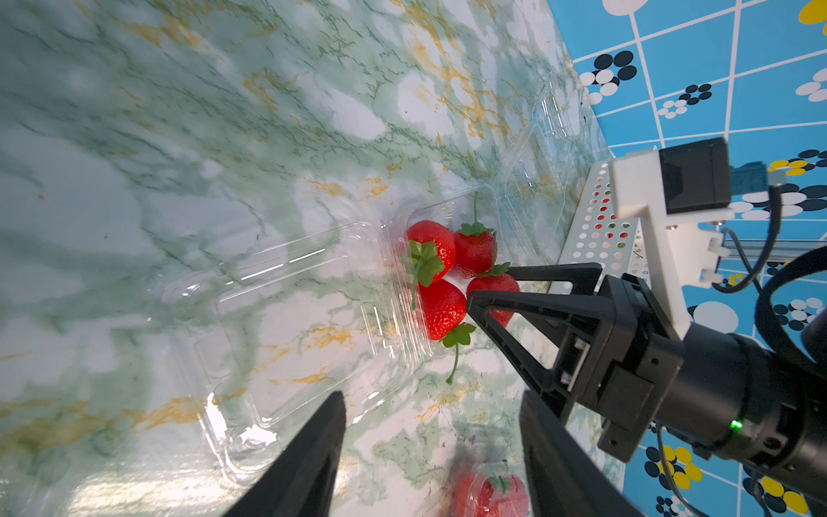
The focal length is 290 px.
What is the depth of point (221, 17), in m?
0.136
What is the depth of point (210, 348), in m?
0.134
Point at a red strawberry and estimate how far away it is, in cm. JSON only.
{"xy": [440, 232], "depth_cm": 19.4}
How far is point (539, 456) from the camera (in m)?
0.078
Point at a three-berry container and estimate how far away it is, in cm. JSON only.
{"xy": [291, 324], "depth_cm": 15.9}
